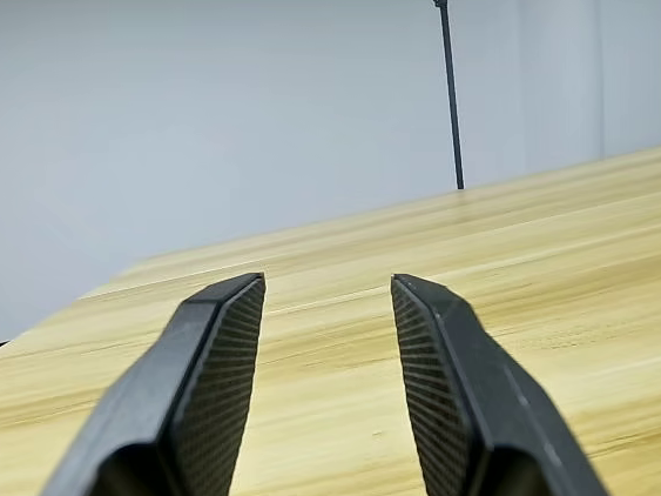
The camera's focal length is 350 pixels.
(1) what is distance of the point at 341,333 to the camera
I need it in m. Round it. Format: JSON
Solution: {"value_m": 0.32}
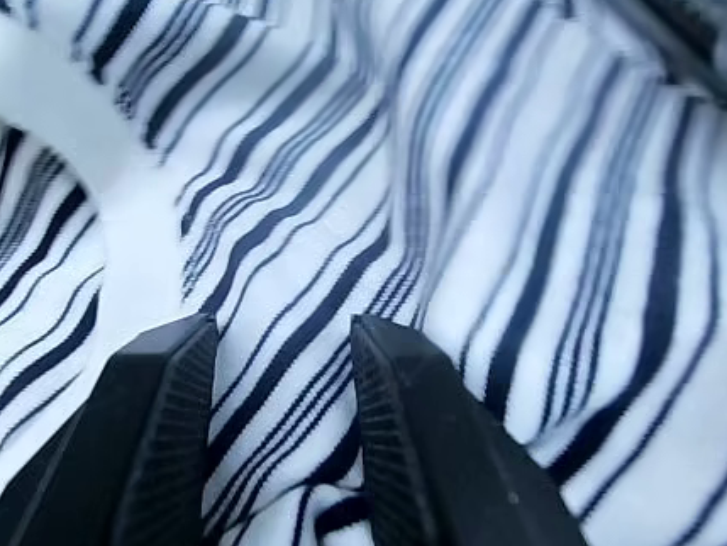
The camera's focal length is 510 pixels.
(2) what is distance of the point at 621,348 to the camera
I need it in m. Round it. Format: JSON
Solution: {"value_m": 0.09}
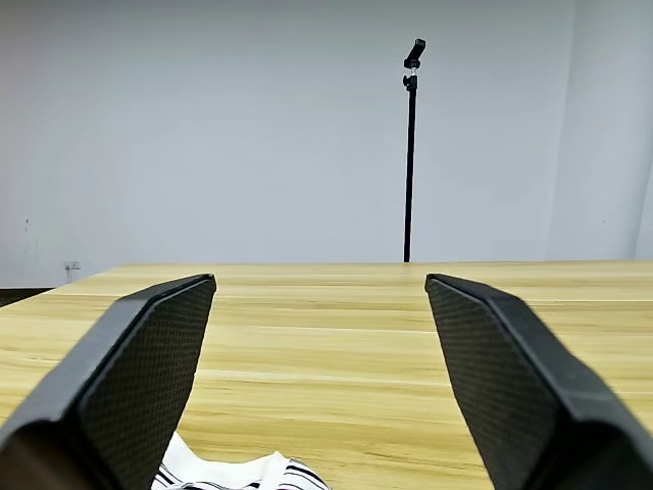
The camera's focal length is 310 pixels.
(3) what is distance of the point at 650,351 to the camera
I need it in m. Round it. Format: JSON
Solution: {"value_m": 0.39}
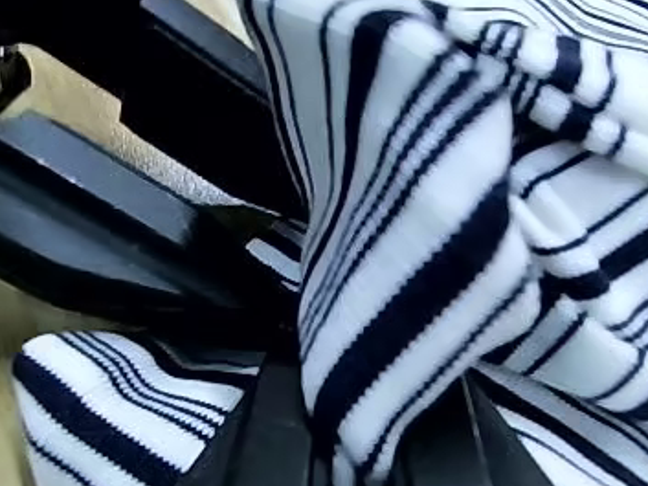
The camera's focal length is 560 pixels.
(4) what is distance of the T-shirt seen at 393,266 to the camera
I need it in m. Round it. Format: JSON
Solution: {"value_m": 0.06}
